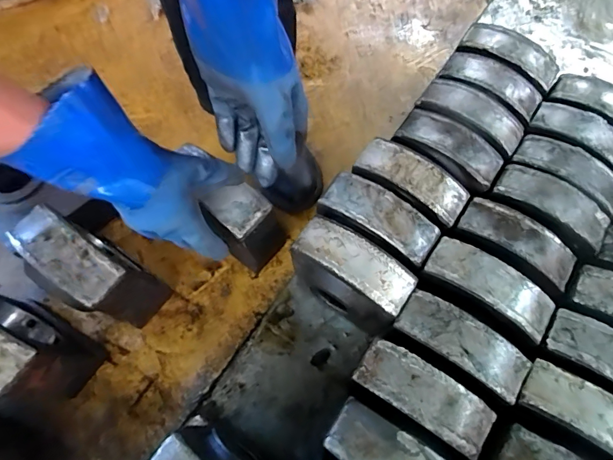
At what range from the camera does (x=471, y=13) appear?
91.0cm

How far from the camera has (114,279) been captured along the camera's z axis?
508 millimetres

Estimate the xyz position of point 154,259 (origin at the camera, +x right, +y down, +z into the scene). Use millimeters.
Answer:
(-252, 50, 695)

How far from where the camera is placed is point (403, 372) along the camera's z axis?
17.30 inches

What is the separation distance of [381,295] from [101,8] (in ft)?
2.906

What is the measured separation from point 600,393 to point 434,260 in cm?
23.4

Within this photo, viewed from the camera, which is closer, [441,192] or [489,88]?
[441,192]

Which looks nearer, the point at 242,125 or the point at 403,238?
the point at 242,125

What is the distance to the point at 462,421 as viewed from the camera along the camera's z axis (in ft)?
1.380

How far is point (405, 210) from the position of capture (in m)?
0.510

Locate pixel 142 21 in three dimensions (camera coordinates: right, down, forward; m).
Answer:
(-0.351, -0.451, 0.895)

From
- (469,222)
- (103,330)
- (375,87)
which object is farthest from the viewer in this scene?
(375,87)

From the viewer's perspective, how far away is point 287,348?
631 mm

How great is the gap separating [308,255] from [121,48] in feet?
2.206

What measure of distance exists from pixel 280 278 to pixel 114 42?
0.628 metres

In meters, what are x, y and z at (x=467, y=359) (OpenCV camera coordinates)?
(0.183, 0.147, 0.436)

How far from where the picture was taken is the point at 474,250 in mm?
489

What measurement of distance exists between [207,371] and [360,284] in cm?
29.3

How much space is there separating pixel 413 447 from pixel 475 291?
0.614ft

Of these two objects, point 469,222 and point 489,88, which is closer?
point 469,222

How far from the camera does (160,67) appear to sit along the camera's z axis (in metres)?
0.849

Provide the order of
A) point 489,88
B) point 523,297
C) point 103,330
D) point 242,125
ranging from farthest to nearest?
point 103,330 → point 489,88 → point 523,297 → point 242,125

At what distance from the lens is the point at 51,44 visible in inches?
34.89
